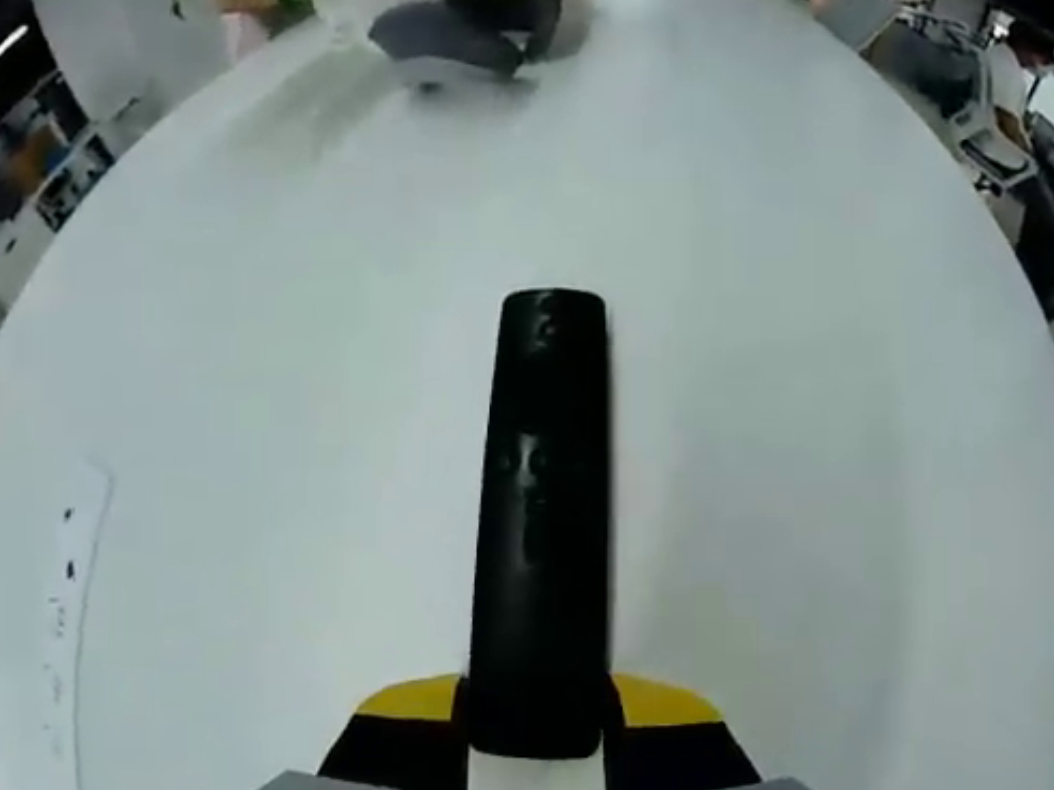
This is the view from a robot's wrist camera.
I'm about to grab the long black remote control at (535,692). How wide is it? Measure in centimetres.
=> Something like 3.5cm.
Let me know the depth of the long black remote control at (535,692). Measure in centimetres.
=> The long black remote control at (535,692) sits about 10.5cm away.
